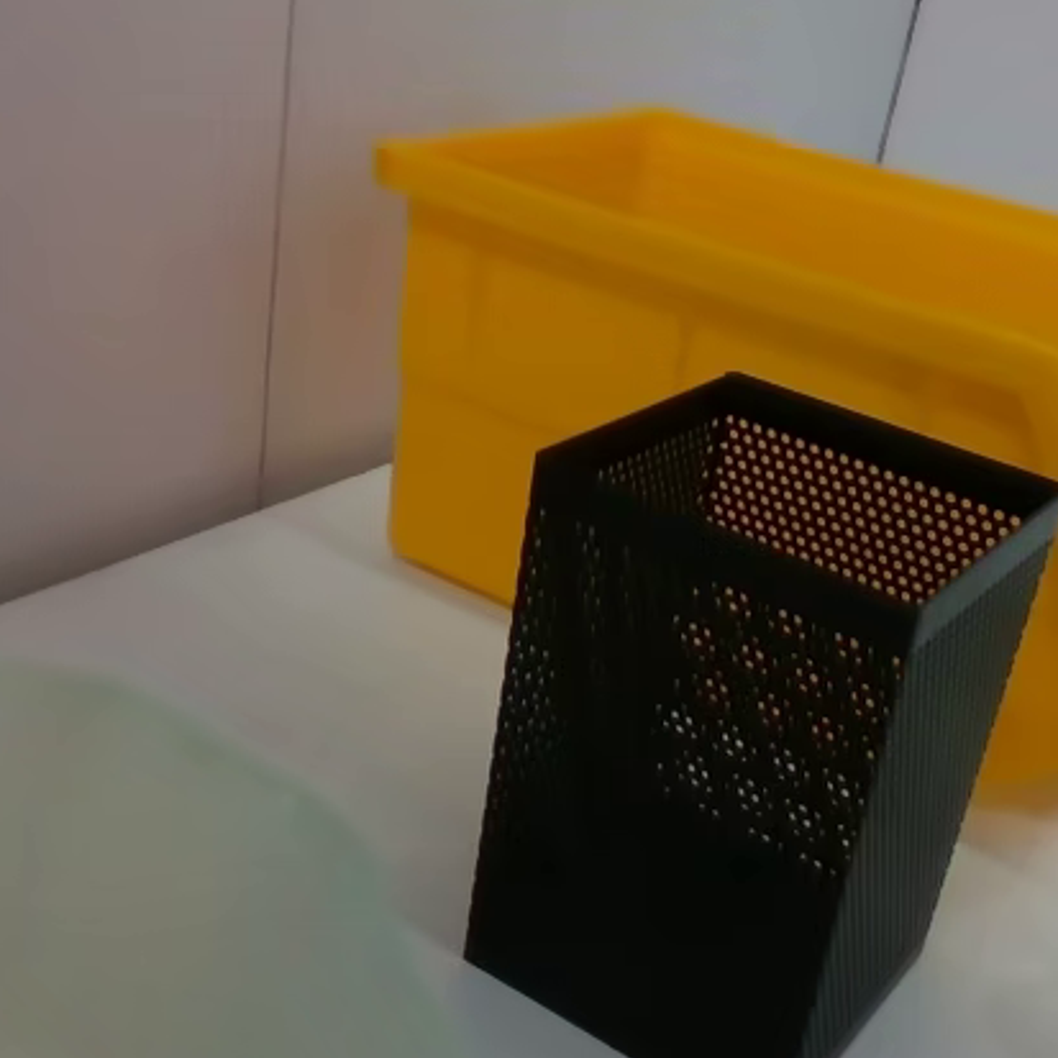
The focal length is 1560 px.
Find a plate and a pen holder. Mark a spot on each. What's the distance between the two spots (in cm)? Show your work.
Plate: at (52, 987), depth ≈ 25.4 cm
Pen holder: at (754, 756), depth ≈ 25.3 cm
Gap across the image ≈ 11.9 cm
Depth gap = 25.4 - 25.3 = 0.1 cm
Straight-line distance = √(gap across the image² + depth gap²) = √(11.9² + 0.1²) = 11.9 cm
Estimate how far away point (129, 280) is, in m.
0.410
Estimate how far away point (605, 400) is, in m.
0.386
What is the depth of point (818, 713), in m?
0.244
